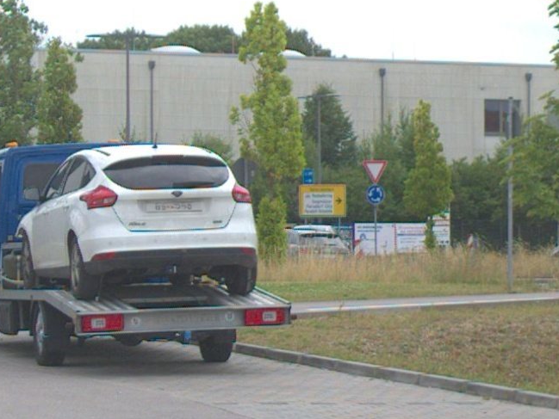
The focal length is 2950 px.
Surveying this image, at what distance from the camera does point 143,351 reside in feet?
90.1

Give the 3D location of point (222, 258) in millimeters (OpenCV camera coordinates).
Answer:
(-536, 456, 27773)

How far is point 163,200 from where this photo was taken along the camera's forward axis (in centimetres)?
2774

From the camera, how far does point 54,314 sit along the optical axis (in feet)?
100

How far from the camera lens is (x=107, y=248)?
27.8 m

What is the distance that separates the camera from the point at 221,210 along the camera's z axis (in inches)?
1092

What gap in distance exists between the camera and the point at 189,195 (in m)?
27.7

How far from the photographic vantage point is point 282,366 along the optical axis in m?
28.6

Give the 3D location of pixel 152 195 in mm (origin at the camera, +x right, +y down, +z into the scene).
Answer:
(-1195, -131, 27670)

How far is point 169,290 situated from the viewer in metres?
28.7

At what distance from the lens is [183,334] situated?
90.6ft
